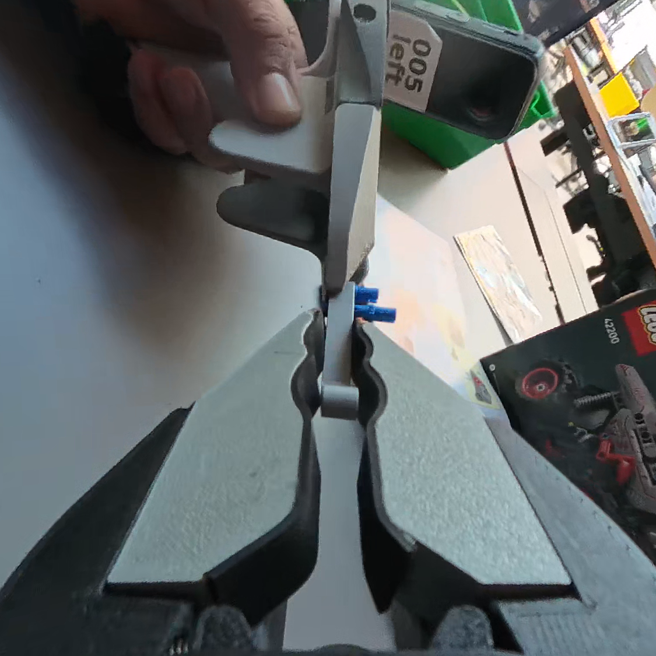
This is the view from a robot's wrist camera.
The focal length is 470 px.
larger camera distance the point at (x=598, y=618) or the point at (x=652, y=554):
the point at (x=652, y=554)
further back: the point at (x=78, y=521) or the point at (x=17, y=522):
the point at (x=17, y=522)
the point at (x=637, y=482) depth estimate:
0.27 metres
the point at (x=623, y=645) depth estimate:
0.05 metres
